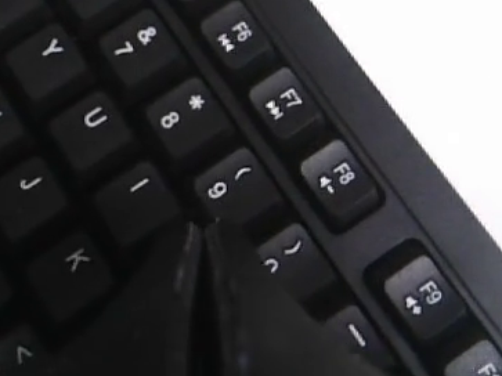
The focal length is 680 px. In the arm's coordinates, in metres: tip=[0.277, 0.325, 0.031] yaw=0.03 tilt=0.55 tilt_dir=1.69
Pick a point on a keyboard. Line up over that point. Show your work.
Keyboard: at (50, 57)
Going straight down, the gripper lands at: (202, 299)
Offset right in the image ≈ -0.035 m
Offset up in the image ≈ 0.053 m
Image right, in the arm's axes = (cos(yaw), sin(yaw)) = (cos(0.03), sin(0.03)) = (1.000, 0.030)
Image up, in the arm's axes = (-sin(yaw), cos(yaw)) = (-0.030, 1.000)
Move = offset right · image right + offset up · image up = -0.035 · (1.000, 0.030) + 0.053 · (-0.030, 1.000) = (-0.037, 0.052) m
New position = tip + move = (0.277, 0.325) + (-0.037, 0.052) = (0.240, 0.377) m
Length of the move = √((-0.037)² + 0.052²) = 0.064 m
Lined up already (within 0.02 m)? 0.064 ≥ 0.02, so no
